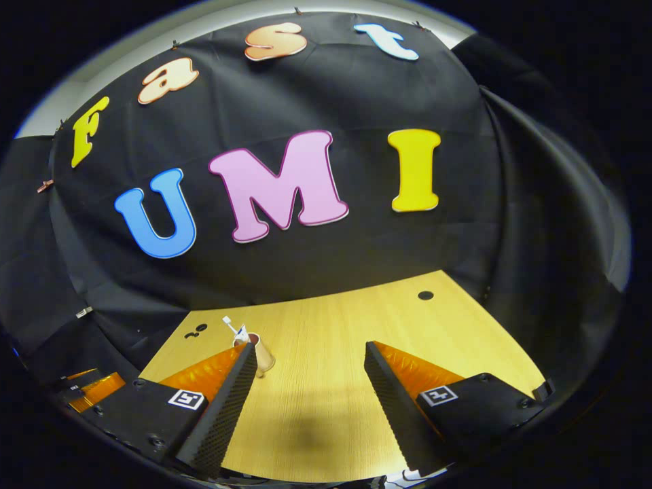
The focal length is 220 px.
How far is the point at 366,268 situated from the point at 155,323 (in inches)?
38.18

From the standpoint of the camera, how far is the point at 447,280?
72.9 cm

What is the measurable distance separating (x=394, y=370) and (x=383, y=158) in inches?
24.19

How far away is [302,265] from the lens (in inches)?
28.03

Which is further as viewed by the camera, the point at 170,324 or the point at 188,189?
the point at 170,324

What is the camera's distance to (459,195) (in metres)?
0.65

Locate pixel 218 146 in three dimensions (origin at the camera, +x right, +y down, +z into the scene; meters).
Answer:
(-0.287, -0.310, 0.490)

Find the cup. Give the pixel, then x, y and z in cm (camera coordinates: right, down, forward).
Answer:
(263, 354), at (-15.2, 31.8, 47.2)

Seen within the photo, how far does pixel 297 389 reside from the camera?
0.40 metres

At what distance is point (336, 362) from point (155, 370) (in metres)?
0.60

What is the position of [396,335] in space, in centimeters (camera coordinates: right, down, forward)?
(19.9, 27.9, 52.7)

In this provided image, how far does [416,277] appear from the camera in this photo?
0.81m

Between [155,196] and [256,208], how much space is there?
1.110 feet

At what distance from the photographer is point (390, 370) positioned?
9.9 cm

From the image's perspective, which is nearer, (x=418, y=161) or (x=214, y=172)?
(x=214, y=172)

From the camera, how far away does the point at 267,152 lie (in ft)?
1.73

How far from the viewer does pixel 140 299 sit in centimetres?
66.9

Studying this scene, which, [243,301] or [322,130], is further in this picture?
[243,301]
